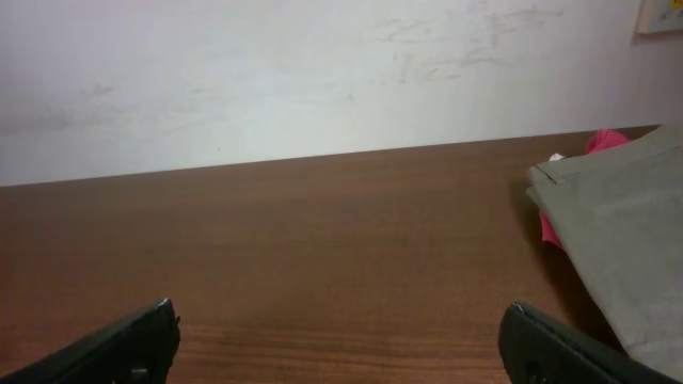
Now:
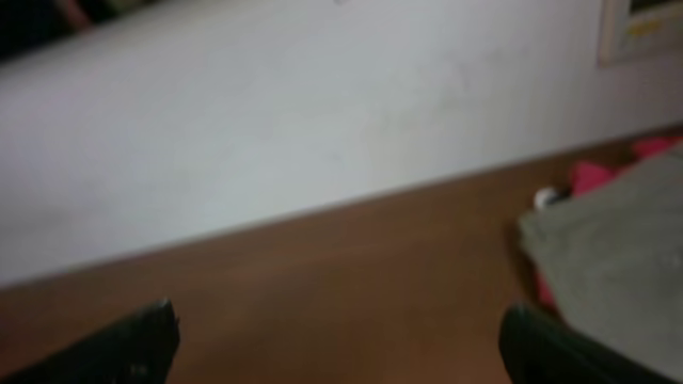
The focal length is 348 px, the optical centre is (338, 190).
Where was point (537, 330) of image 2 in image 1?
on the gripper
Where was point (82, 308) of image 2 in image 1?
[49, 202]
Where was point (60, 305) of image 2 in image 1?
[26, 198]
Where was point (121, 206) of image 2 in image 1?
[108, 105]
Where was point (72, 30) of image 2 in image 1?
out of view
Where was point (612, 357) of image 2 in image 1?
on the gripper
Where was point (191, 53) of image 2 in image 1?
out of view
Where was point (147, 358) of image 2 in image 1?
on the gripper
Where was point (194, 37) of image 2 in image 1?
out of view
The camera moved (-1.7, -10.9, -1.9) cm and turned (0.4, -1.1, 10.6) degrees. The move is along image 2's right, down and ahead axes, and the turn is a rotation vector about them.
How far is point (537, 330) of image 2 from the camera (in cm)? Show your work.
Same point in image 1: it moves with the camera, so can't triangulate
Depth ≈ 7.8 cm
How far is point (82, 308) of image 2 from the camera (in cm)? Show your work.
Same point in image 1: (49, 202)
Lens distortion: small
With the camera's turn undone = (49, 202) rotated by (-0.4, 1.1, -10.6) degrees = (67, 256)
Disparity in y = 256 − 308 = -52 px
Pixels from centre = 256 − 190 = 66 px
Depth = (focal length × move down − pixels from centre × move ahead) ÷ disparity = (348 × (-10.9) − 66 × (-1.9)) ÷ (-52) = (-3793.2 − (-125.4)) ÷ (-52) = -3667.8 ÷ (-52) = 70.5 cm
